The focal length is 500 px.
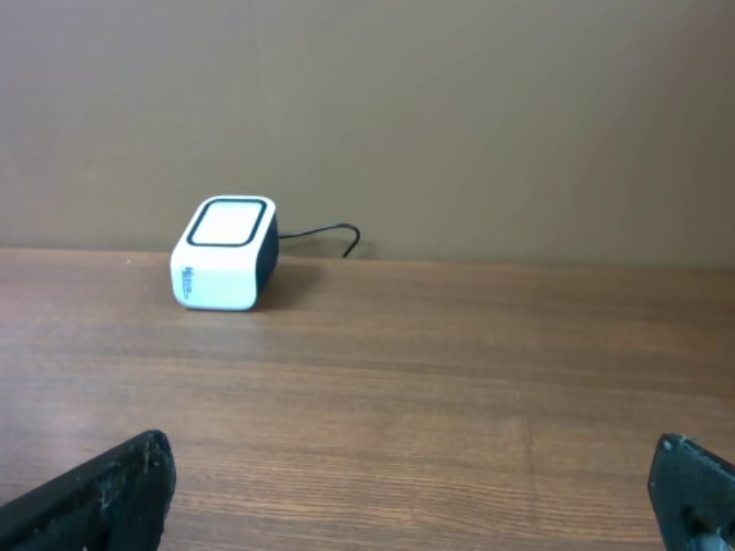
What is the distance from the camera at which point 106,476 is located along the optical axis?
0.078m

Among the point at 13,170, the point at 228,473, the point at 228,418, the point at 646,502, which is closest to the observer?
the point at 646,502

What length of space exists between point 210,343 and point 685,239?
0.552 m

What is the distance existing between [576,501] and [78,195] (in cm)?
67.8

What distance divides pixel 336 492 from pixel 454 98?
42.5 centimetres

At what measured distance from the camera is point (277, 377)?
425 mm

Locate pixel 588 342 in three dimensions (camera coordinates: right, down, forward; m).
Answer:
(0.208, 0.062, 0.448)

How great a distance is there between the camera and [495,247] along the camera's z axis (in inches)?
24.28

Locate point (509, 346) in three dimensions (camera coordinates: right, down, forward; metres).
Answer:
(0.131, 0.066, 0.449)

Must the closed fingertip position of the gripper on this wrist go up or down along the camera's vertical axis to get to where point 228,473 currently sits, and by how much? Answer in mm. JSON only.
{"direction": "down", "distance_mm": 95}

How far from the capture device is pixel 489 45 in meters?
0.520

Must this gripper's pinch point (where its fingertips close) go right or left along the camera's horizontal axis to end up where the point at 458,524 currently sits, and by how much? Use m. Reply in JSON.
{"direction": "right", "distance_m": 0.045}

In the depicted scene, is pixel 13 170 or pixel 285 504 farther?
pixel 13 170

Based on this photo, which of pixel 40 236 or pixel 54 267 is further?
pixel 40 236

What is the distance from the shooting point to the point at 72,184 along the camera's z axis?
67.3 cm

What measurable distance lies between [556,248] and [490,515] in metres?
0.396

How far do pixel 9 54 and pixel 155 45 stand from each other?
0.179 meters

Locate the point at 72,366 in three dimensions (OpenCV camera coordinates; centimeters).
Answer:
(-25.2, 7.9, 45.0)

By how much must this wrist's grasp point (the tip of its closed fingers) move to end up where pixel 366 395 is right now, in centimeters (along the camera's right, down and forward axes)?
(-0.8, 6.1, 30.2)

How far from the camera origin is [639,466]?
31.6cm

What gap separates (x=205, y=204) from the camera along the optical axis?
0.577 m

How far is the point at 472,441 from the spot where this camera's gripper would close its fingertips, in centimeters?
27.2

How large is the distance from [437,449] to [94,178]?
56.7 centimetres

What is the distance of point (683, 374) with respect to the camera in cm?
40.0

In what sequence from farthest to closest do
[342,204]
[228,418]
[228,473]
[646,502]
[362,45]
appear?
[342,204]
[362,45]
[228,418]
[228,473]
[646,502]

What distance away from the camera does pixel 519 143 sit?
0.559 m
